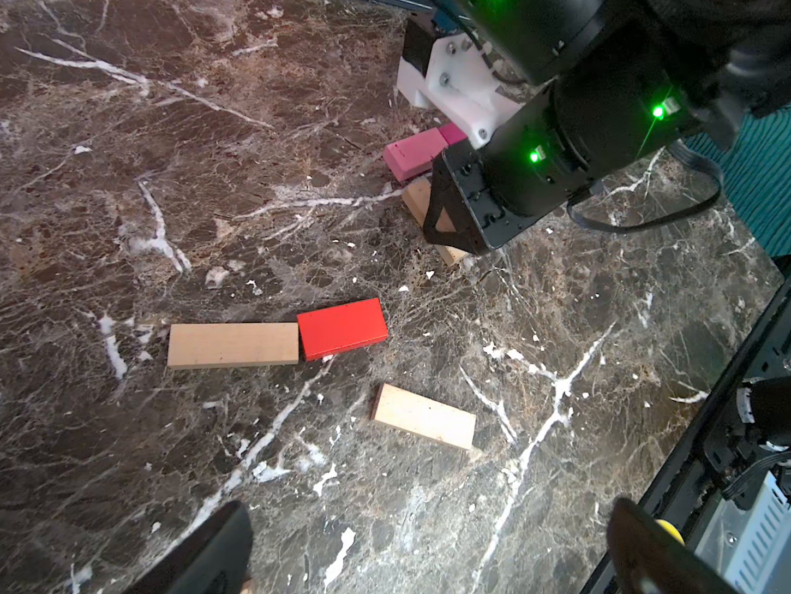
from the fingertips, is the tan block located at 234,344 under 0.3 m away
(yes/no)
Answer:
yes
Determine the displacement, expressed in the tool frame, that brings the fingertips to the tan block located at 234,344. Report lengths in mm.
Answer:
123 left, 37 down and 139 forward
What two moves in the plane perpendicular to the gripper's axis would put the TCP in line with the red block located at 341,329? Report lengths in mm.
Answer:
60 left and 41 down
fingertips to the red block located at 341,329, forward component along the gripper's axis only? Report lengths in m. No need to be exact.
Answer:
0.17
